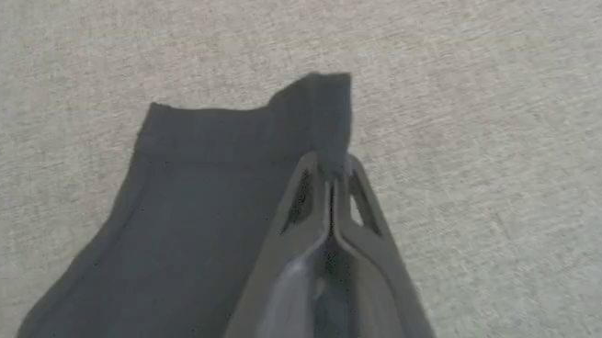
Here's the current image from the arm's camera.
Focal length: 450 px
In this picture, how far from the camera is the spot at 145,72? About 16.3 cm.
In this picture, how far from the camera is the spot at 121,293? About 14.7 cm.
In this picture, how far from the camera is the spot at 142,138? About 15.6 cm.
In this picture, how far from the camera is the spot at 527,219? About 14.2 cm.
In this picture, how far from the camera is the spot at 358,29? About 16.1 cm.
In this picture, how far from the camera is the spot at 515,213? About 14.3 cm.
